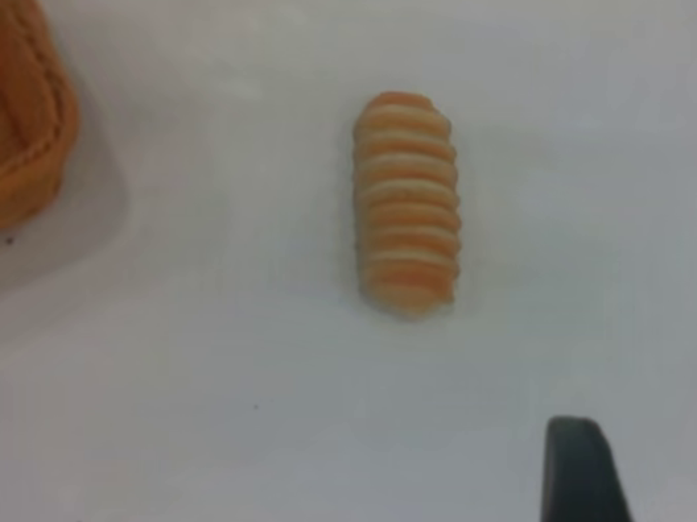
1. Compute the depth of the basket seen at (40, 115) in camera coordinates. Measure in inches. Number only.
18.4
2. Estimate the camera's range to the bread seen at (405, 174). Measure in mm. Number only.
470
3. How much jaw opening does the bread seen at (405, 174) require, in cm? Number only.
6.1
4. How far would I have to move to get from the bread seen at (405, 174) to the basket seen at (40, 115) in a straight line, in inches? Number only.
8.4
